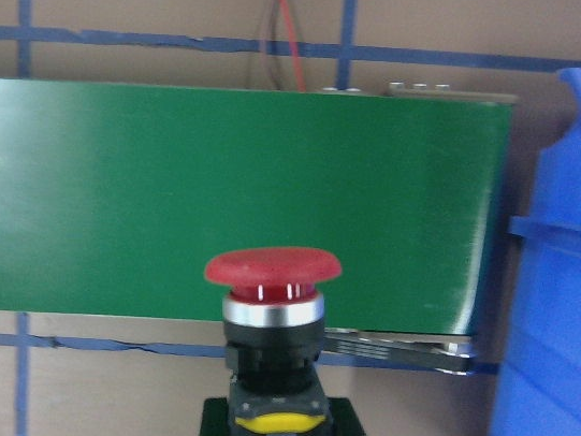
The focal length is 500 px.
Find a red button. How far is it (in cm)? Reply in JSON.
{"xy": [264, 275], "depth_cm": 14.1}
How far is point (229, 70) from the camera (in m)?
0.370
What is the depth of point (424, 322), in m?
0.331
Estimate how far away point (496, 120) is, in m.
0.310
